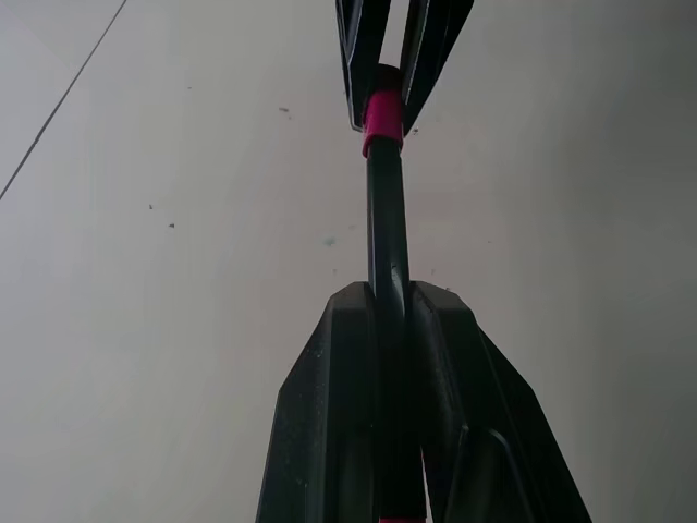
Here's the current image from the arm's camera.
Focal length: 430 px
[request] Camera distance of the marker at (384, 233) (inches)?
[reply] 3.8 inches.
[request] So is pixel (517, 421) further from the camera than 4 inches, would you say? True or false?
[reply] False.
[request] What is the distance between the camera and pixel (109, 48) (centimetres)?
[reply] 31.2 centimetres.
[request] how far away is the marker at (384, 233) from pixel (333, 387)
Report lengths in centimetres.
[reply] 4.4 centimetres.
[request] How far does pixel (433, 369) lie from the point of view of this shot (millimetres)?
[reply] 70 millimetres.
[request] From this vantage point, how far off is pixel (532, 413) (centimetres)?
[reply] 6.3 centimetres.
